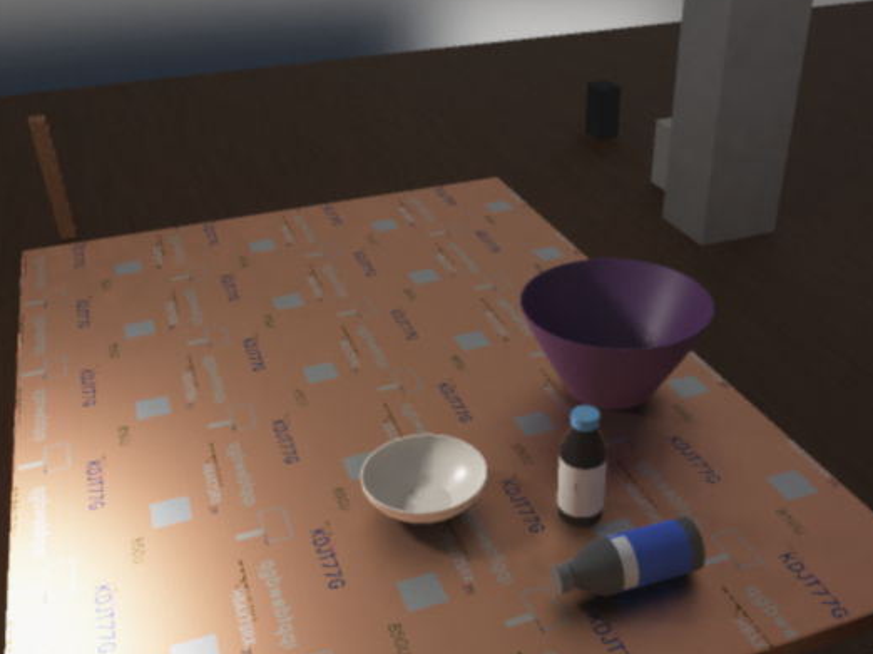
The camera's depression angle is 30 degrees.
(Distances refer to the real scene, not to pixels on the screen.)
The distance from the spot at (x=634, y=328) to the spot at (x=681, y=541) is 45.0 cm.
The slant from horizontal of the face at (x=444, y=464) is 40 degrees.
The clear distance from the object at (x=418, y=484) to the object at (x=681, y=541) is 12.7 cm.
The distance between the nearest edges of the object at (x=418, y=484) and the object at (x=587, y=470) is 8.2 cm.
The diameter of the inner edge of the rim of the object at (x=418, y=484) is 14.1 cm.
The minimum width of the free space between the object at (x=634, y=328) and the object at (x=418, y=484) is 17.0 cm.
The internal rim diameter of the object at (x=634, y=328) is 24.9 cm.
